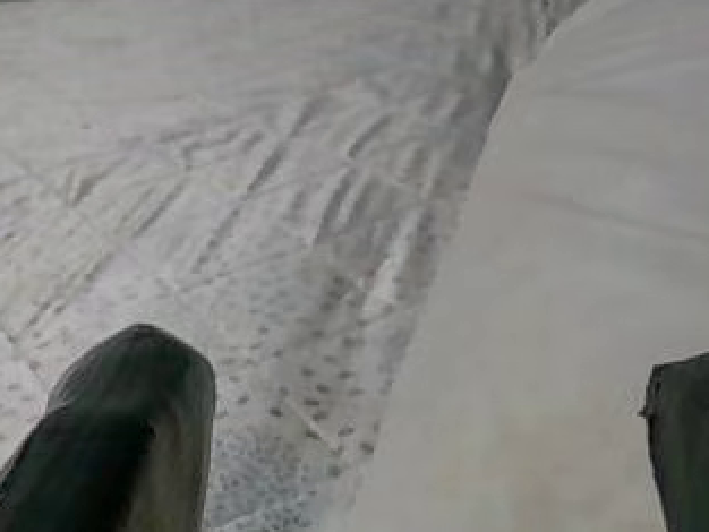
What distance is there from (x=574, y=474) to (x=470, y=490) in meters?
0.03

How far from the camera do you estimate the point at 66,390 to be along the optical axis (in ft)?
0.28

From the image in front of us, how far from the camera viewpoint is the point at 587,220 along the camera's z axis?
283 millimetres

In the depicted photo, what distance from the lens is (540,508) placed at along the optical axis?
203mm

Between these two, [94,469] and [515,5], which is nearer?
[94,469]

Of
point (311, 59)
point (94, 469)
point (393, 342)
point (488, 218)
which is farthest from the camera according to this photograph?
point (311, 59)

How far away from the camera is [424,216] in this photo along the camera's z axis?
0.64m

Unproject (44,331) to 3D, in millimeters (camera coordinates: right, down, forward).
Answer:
(-190, 41, 564)

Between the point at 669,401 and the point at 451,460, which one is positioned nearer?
the point at 669,401

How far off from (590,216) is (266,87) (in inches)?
27.31

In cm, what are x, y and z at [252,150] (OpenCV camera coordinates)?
(-8.6, -9.6, 78.8)

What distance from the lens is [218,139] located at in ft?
2.71

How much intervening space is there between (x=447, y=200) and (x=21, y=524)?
608mm

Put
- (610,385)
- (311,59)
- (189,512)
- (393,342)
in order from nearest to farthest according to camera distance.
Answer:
(189,512), (610,385), (393,342), (311,59)

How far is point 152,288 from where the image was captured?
59.8cm

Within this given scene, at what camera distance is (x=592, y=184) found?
0.994ft

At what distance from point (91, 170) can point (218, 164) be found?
4.59 inches

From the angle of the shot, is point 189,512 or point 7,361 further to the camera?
point 7,361

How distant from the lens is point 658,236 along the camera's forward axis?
0.838ft

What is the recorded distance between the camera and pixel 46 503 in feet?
0.21

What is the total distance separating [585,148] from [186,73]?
756 mm

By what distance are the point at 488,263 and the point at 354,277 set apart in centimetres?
27.4

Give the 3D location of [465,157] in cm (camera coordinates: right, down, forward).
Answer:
(8.6, -8.3, 72.3)
